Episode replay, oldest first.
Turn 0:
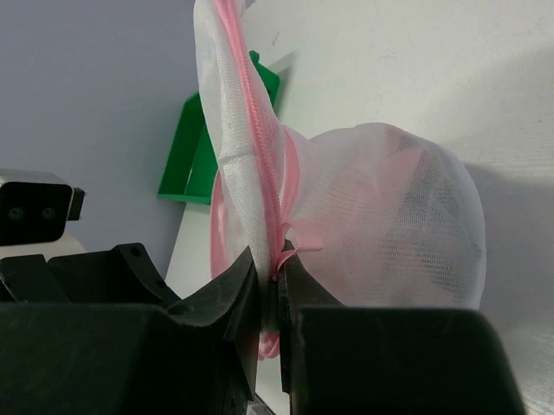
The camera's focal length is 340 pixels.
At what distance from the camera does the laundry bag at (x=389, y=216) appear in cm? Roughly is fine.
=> 19 cm
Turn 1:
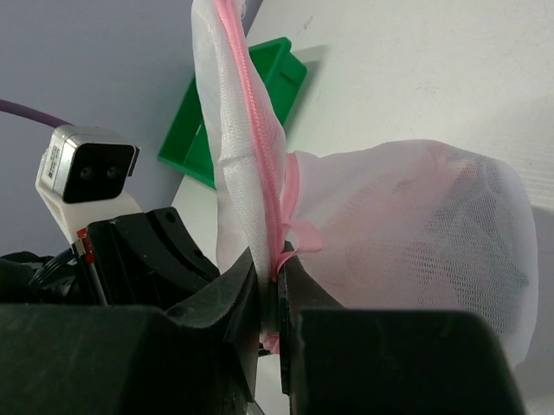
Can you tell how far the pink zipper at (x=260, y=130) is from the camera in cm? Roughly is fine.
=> 11 cm
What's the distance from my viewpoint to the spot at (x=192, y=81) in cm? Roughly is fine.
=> 77 cm
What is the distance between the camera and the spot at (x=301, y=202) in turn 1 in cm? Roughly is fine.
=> 18 cm
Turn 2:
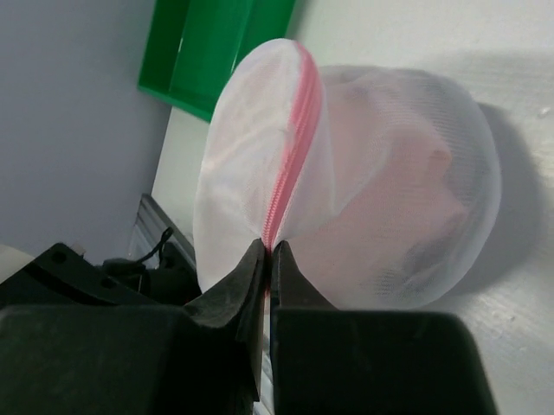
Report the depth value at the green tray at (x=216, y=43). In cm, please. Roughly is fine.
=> 54 cm
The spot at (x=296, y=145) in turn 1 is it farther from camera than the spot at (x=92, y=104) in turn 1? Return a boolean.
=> false
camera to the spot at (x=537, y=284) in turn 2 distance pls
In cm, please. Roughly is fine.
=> 20 cm
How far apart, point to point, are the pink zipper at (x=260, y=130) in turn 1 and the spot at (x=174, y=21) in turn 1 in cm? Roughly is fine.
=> 77 cm
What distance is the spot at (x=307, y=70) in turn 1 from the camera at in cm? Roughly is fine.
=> 53 cm
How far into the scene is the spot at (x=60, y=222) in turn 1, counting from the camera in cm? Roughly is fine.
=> 20 cm
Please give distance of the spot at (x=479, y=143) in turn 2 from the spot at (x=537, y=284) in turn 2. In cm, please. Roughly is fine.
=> 9 cm
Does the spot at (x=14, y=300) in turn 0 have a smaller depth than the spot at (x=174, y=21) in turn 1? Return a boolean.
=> true
